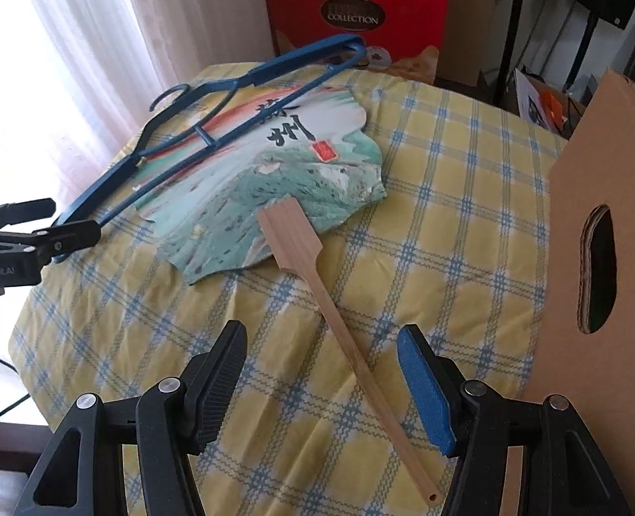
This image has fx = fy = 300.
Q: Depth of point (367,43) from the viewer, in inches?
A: That's 17.8 inches.
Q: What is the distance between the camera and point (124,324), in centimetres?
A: About 16.1 centimetres.
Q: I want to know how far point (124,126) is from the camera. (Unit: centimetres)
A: Maybe 35.3 centimetres.
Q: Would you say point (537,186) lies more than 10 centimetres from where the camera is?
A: yes
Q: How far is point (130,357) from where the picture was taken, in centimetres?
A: I'd estimate 15.0 centimetres.
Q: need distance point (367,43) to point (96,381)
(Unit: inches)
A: Around 23.9 inches, point to point.
